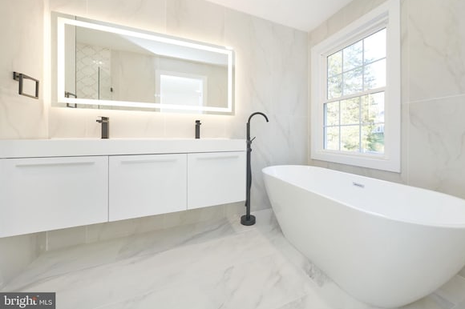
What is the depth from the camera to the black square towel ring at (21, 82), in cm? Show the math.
Edge pixels: (13, 71), (38, 98)
Physical size across the view ~ 22.8 cm
Size in pixels = sqrt((38 - 13)**2 + (98 - 71)**2) = 37 px
Focal length ~ 190 px
Depth = focal length * physical size / size in pixels = 190 * 22.8 / 37 = 117.1 cm
